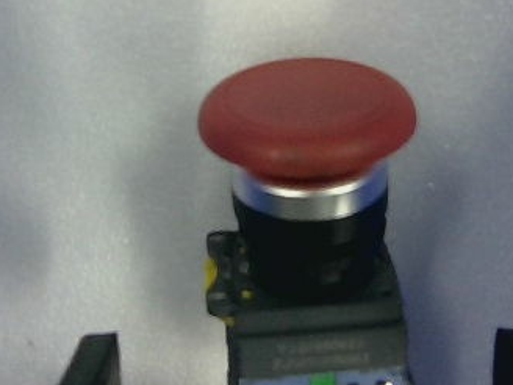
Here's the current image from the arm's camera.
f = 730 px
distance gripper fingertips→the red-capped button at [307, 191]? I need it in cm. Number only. 5.3
